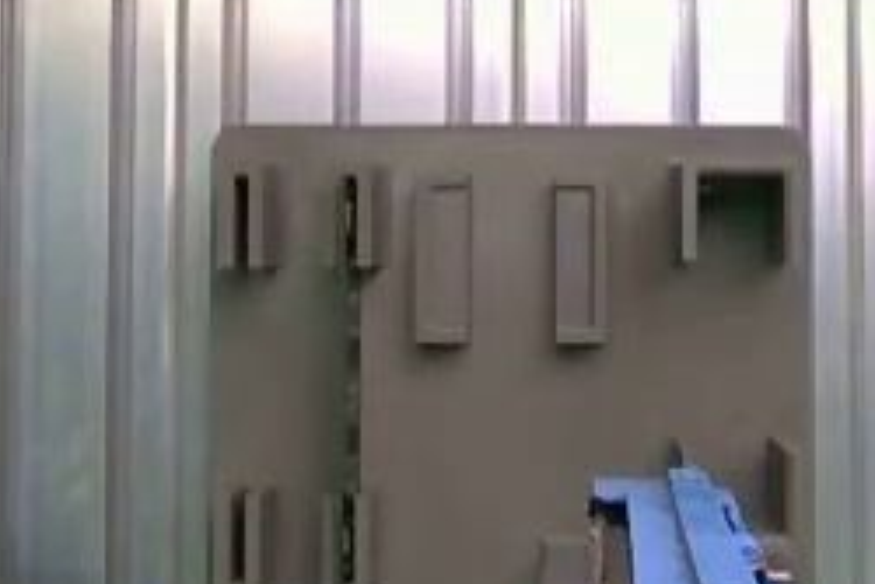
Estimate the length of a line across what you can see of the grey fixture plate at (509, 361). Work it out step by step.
Actual span ≈ 20.1 cm
Edges: (209, 449), (801, 455)
Apparent span = √((801 − 209)² + (455 − 449)²) = 592 px
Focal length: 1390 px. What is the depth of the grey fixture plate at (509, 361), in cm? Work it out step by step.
Depth = focal length × actual span ÷ apparent span = 1390 × 20.1 ÷ 592 = 47.2 cm
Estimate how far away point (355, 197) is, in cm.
46.1
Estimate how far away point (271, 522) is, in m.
0.468
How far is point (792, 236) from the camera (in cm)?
46.7
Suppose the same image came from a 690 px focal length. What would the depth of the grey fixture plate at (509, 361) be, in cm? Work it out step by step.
Depth = focal length × actual span ÷ apparent span = 690 × 20.1 ÷ 592 = 23.4 cm
